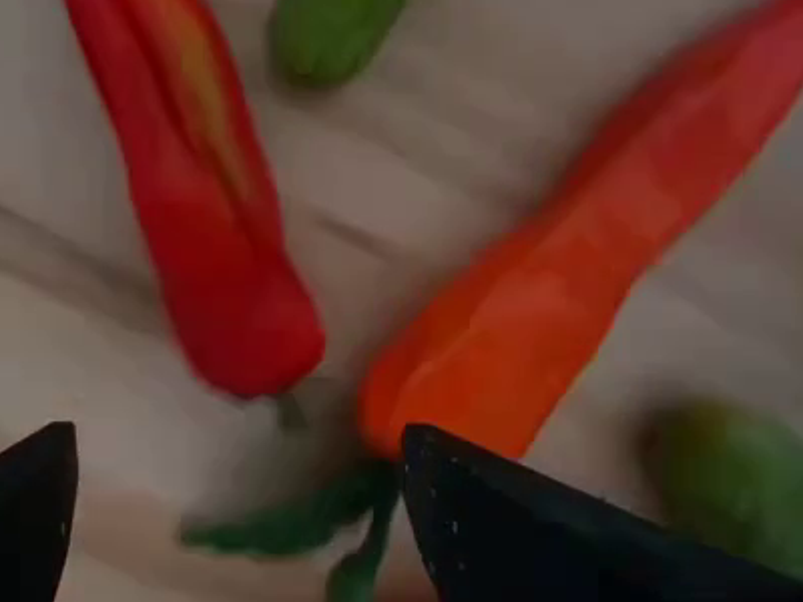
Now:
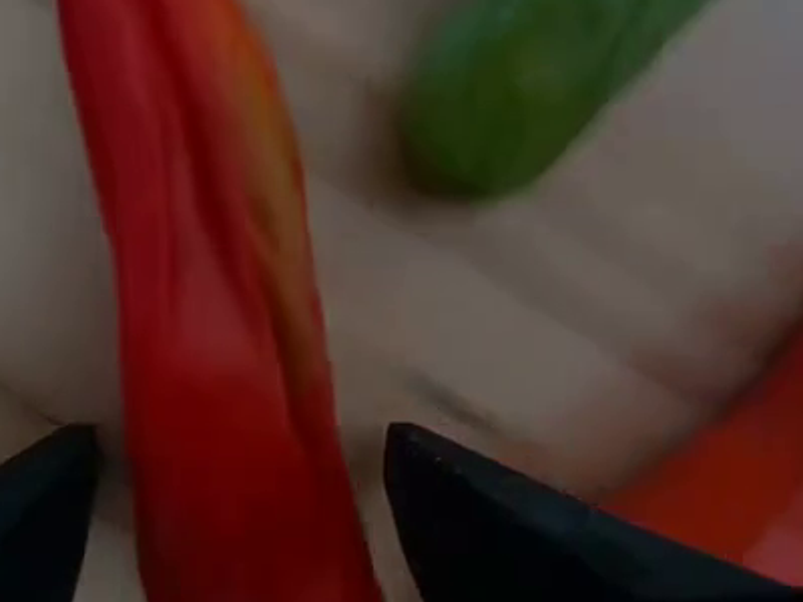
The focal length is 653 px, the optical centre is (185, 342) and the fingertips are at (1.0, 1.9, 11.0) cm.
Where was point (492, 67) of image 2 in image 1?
[305, 8]
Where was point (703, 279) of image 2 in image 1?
[508, 123]
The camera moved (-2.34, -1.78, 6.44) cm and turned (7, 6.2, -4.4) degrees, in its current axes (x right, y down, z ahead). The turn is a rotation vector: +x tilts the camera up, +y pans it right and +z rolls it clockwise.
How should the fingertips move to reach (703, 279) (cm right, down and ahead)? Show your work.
Match in image 1: (508, 123)
Lens distortion: small
Corrected for the turn = (508, 123) rotated by (-7, -6.2, 4.4) degrees = (428, 237)
Shift in x = 428 − 703 = -275 px
Pixels from centre = 428 − 185 = 243 px
Depth = (focal length × move right − pixels from centre × move ahead) ÷ shift = (653 × (-2.34) − 243 × 6.44) ÷ (-275) = (-1528.02 − 1564.92) ÷ (-275) = -3092.94 ÷ (-275) = 11.2 cm
Right of the camera = (x − centre x) × depth ÷ focal length = (703 − 185) × 11.2 ÷ 653 = 8.9 cm
Down from the camera = (y − centre y) × depth ÷ focal length = (279 − 342) × 11.2 ÷ 653 = -1.1 cm
From the fingertips = (right, down, depth) − fingertips = (8.9, -1.1, 11.2) − (1.0, 1.9, 11.0) = (7.9, -3.0, 0.2) cm
Would closing now pinch that exact spot? no
